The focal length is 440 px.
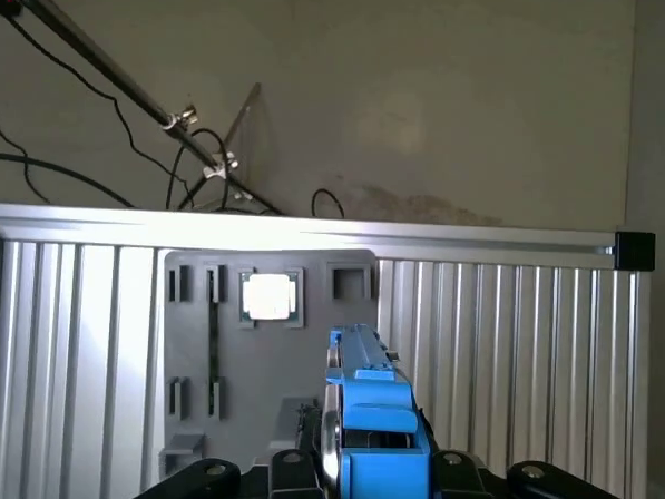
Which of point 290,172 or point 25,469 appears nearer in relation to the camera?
point 25,469

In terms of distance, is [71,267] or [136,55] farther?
[136,55]

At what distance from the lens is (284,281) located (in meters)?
0.41

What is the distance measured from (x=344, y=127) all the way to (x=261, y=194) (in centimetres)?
31.6

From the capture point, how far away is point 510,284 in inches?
17.47

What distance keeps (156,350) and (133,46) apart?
1201 mm

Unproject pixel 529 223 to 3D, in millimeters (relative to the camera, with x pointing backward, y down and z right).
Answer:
(-1297, -77, 580)

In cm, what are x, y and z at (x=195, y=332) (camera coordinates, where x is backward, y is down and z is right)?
(-42.3, 8.1, -13.4)

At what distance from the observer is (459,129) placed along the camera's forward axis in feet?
4.31

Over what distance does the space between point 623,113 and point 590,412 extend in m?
1.22

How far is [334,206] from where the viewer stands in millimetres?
1278

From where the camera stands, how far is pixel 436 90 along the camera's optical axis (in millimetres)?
1321

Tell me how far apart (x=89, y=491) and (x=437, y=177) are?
113.1cm

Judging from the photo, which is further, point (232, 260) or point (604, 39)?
point (604, 39)

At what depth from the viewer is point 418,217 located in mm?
1288

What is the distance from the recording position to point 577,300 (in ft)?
1.46

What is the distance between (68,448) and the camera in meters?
0.42
